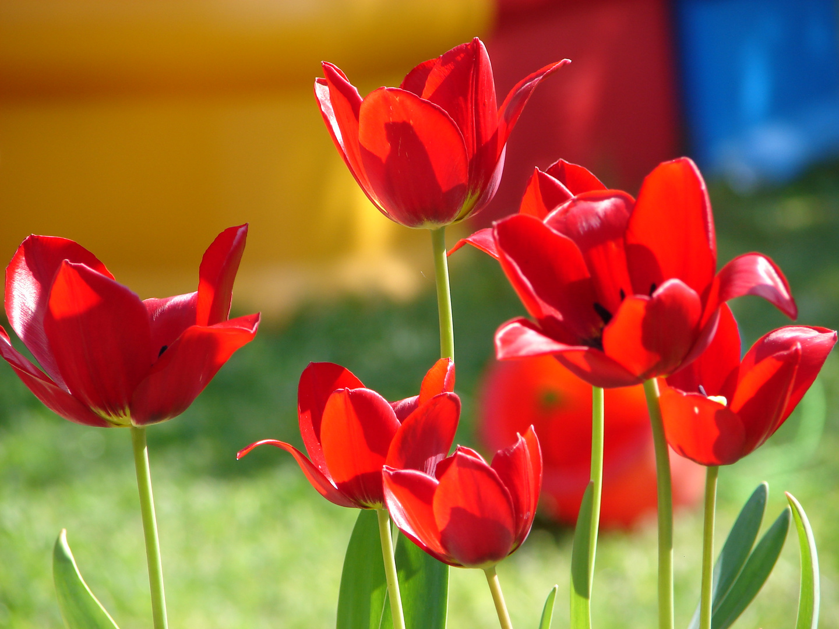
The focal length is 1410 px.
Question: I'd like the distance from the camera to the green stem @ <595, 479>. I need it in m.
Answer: Approximately 0.420 meters.

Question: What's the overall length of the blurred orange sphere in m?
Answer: Approximately 0.261 meters.

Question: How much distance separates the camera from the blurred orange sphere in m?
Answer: Approximately 1.504 meters.

